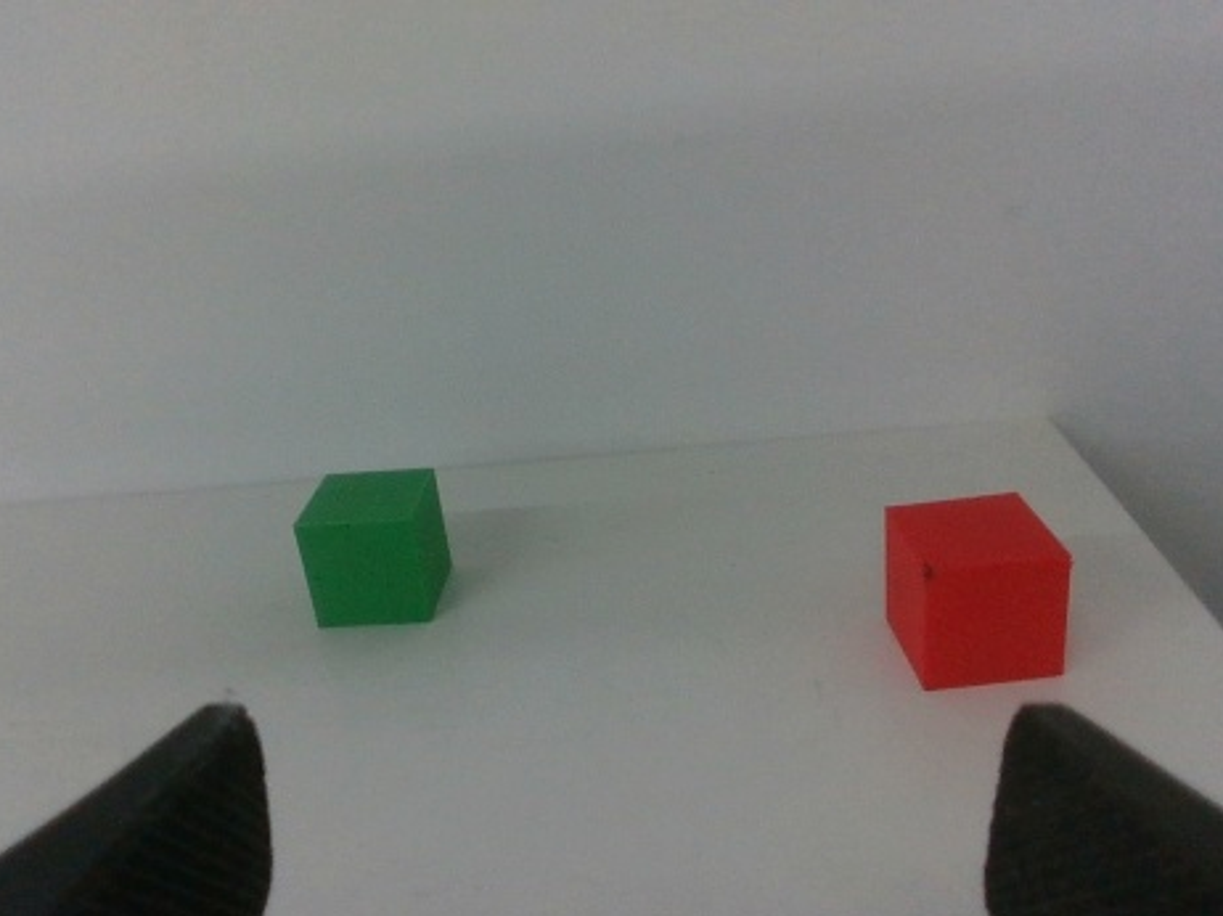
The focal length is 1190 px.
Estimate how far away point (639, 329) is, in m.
0.628
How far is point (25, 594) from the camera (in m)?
0.579
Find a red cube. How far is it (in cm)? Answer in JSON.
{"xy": [975, 557], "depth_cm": 41.5}
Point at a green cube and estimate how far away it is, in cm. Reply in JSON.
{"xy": [369, 525], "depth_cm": 50.0}
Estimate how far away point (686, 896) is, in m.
0.354
